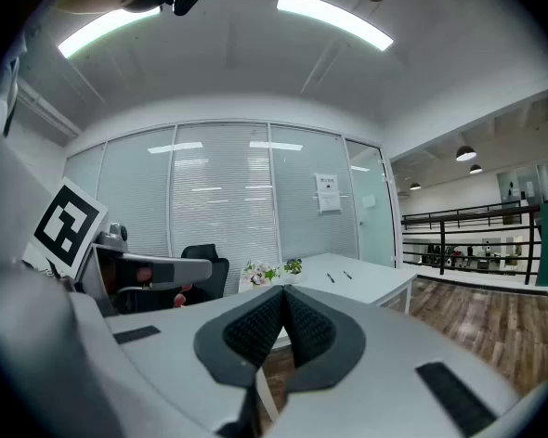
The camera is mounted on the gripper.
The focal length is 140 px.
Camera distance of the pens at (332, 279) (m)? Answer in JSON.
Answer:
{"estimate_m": 0.80}
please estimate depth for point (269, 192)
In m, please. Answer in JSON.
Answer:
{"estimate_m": 1.47}
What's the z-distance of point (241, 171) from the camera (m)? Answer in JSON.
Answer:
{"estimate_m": 1.43}
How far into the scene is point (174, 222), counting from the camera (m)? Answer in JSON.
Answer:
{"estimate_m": 1.25}
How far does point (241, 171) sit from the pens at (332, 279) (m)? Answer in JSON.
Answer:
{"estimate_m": 1.30}
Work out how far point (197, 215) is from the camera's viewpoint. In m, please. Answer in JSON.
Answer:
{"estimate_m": 1.31}
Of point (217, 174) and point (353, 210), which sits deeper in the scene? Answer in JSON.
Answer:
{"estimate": "point (353, 210)"}
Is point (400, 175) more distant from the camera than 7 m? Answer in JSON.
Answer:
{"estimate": false}
